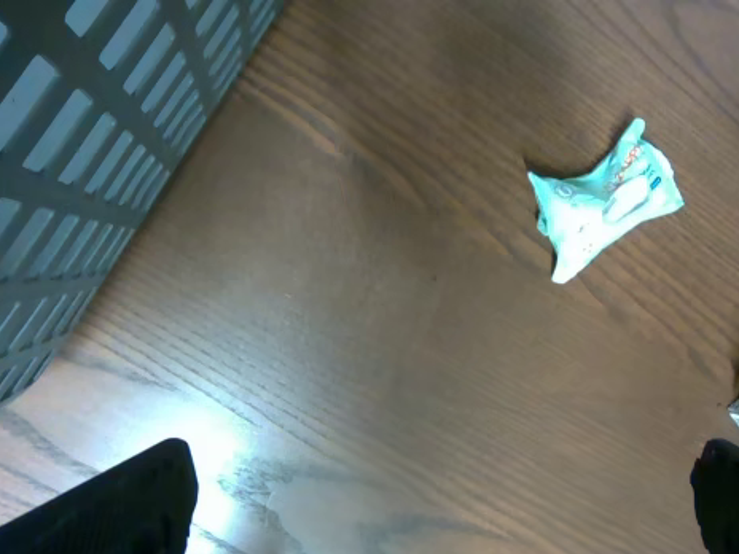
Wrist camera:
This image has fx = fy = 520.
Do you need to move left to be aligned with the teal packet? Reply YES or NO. NO.
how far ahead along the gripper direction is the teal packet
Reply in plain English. About 280mm along the axis.
